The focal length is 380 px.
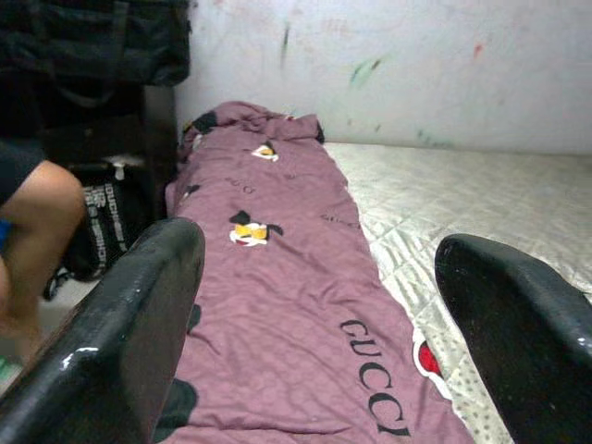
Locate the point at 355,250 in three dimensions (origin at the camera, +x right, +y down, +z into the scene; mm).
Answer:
(115, 60, 777)

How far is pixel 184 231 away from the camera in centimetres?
9.0

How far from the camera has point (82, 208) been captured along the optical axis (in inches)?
30.93

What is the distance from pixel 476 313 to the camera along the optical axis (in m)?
0.083

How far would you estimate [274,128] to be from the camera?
135.5 centimetres

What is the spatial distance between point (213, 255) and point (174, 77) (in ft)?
1.912

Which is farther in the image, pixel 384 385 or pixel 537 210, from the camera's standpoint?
pixel 537 210

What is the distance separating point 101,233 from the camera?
1.162 metres

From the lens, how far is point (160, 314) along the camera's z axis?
0.230 ft

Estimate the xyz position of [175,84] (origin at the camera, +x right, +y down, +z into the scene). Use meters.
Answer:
(-0.349, -0.383, 1.048)

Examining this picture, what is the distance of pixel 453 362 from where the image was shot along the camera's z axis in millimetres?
573

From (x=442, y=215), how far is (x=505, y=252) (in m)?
0.989

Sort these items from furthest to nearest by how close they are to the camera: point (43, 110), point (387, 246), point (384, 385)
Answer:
point (43, 110) > point (387, 246) > point (384, 385)

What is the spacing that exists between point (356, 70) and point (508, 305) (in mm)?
1461

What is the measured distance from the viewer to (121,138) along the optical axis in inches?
42.14

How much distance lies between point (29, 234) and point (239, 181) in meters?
0.481

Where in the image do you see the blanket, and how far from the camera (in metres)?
(277, 277), 0.683 metres

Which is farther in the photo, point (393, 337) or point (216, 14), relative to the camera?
point (216, 14)
